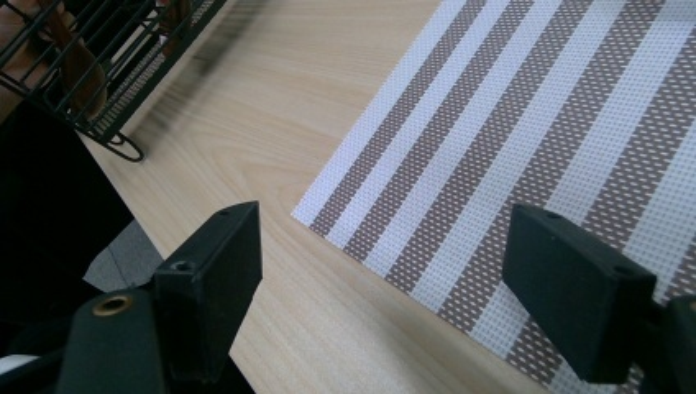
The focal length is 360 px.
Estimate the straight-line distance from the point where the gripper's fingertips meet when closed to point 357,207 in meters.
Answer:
0.038

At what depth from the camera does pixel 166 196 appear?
0.775 ft

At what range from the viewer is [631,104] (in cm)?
11.3

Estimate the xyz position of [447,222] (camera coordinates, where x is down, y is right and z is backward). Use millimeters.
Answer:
(9, 35, -126)

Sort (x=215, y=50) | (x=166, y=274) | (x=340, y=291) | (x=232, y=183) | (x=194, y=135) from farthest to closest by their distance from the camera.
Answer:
(x=215, y=50) → (x=194, y=135) → (x=232, y=183) → (x=340, y=291) → (x=166, y=274)

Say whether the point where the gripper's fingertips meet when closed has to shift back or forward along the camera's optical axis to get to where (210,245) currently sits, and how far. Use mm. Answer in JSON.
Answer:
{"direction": "back", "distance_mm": 39}

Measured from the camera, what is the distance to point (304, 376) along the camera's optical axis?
0.126m

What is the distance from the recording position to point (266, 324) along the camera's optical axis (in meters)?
0.145

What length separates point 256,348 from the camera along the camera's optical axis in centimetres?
14.2

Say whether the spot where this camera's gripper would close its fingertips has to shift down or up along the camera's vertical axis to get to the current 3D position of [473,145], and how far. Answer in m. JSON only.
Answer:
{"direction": "up", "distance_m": 0.026}

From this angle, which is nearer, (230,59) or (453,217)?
(453,217)

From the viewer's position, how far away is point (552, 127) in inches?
4.85

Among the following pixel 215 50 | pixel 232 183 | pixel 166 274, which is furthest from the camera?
pixel 215 50

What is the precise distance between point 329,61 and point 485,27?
0.090m

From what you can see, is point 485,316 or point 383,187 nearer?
point 485,316

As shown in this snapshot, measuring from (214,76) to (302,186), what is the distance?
0.567ft

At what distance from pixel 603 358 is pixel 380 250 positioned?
3.15 inches

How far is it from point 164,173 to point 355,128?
0.510ft

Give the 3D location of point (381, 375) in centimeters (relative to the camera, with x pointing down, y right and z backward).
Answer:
(5.7, 1.1, -11.3)

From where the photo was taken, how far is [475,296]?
0.110 metres

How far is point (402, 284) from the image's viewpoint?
0.124 metres

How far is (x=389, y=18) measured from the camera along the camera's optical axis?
20.3 centimetres

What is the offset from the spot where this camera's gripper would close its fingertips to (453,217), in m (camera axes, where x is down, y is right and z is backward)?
(0.001, 0.029, -0.013)

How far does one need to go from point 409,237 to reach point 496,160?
0.042 m

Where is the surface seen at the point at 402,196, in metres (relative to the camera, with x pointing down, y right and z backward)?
(0.000, 0.022, -0.141)

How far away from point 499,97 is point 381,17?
0.338 feet

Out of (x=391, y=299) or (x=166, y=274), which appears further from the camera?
(x=391, y=299)
